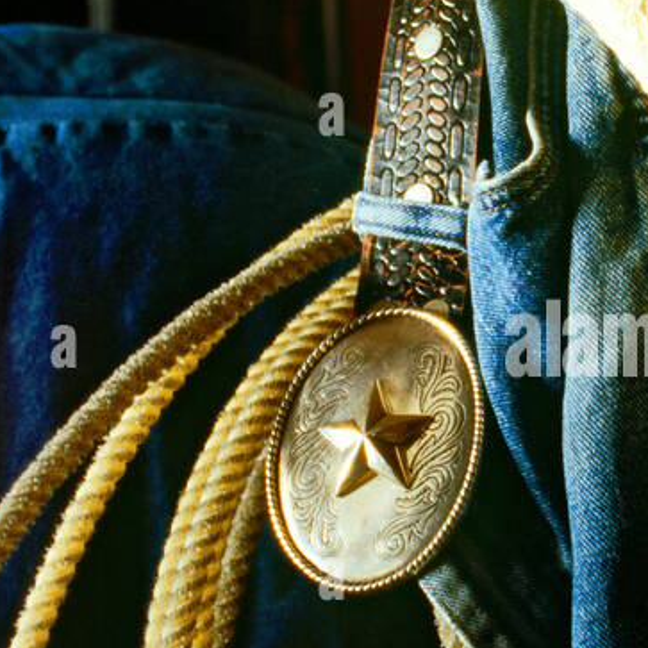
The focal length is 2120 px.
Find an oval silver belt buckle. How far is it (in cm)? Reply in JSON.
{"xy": [375, 450], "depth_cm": 67.5}
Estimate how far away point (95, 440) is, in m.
0.732
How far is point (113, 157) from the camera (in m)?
0.783
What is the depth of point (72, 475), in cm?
74.8
